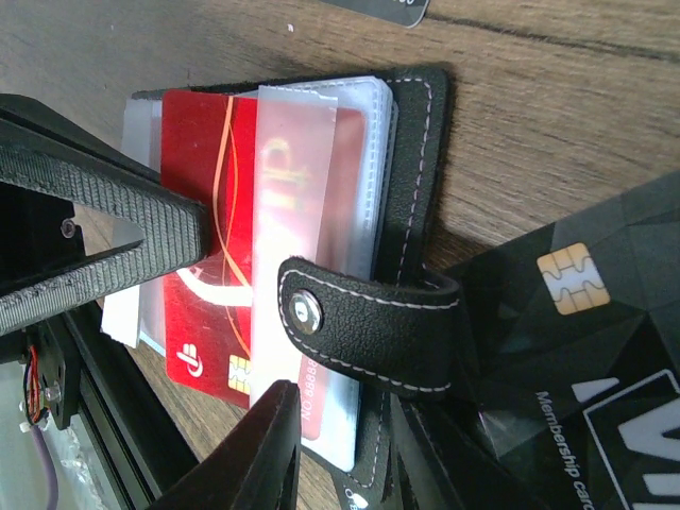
In the actual world, the point at (576,82) is how far from the point at (217,344)? (Unit: cm) A rough figure will do.
Answer:
10 centimeters
What depth would a depth sensor at the camera report for the holder at (419,159)? (Unit: cm) A rough figure will do.
Answer:
9 centimeters
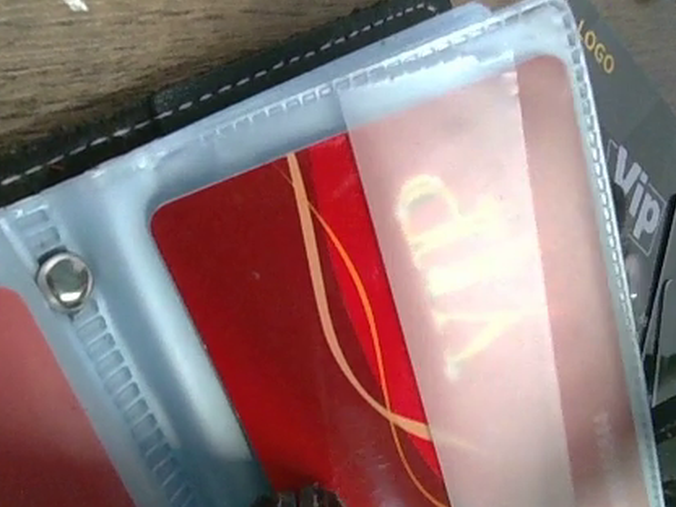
In the actual world, the black case at (255,65) is how far from the red VIP card at (337,309)? (Unit: cm) A rough figure will do.
Answer:
4 centimeters
What depth would a depth sensor at the camera report for the black case at (255,65)? (Unit: cm) A rough figure will do.
Answer:
9 centimeters
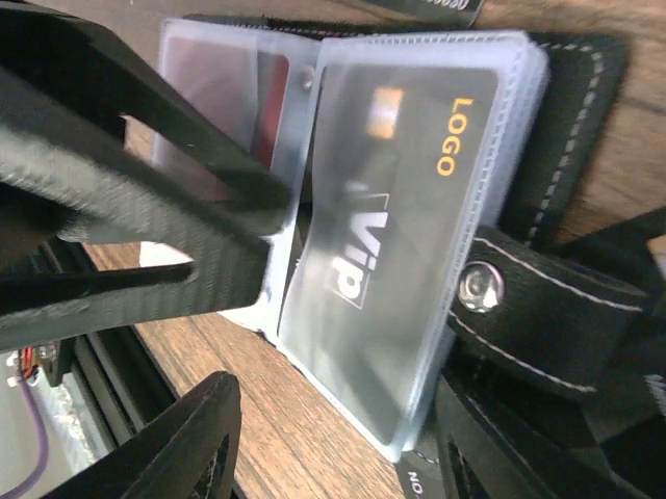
In the actual world, the point at (384,87) is how far from the VIP card at (386,207)? (Unit: cm) A rough figure will do.
Answer:
3 centimeters
What depth would a depth sensor at the camera report for the point at (210,472)? (Unit: cm) A rough figure will do.
Answer:
8 centimeters
